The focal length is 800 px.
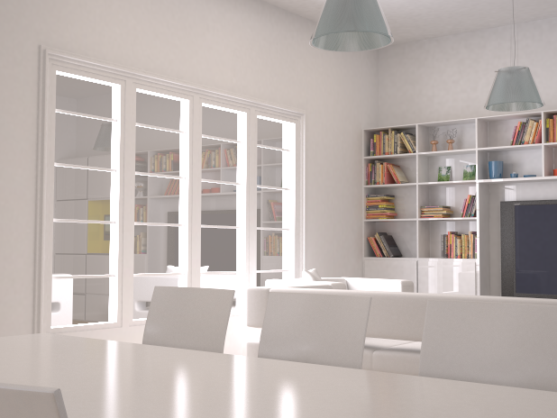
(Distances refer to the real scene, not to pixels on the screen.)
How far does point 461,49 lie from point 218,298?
20.7ft

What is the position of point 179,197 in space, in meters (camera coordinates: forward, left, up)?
(6.75, 0.84, 0.10)

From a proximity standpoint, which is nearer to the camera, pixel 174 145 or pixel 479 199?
pixel 174 145

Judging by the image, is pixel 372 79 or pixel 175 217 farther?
pixel 372 79

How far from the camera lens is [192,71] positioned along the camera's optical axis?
22.5 ft

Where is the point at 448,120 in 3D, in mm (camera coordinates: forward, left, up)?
(9019, -1881, 988)

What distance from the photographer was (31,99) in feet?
17.9

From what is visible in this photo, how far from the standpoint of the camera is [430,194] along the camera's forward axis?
29.6 feet

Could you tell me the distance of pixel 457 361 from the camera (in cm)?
278

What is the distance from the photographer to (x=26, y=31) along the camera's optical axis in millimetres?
5438

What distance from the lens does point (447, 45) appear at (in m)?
9.07

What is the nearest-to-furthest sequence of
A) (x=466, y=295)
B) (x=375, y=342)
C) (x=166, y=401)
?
1. (x=166, y=401)
2. (x=466, y=295)
3. (x=375, y=342)

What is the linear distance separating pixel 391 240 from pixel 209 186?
2.87 metres

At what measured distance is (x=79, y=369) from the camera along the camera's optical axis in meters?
2.47

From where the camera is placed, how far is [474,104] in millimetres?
8849

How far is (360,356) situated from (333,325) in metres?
0.19

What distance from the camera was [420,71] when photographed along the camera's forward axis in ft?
30.3

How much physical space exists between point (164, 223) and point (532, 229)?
3.89 m

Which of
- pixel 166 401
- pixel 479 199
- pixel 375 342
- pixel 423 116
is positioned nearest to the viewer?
pixel 166 401

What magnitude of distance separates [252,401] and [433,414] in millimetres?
439

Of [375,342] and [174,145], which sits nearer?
[375,342]

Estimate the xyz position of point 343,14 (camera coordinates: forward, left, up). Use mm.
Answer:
(4277, -346, 1034)

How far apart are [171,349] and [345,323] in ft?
2.19
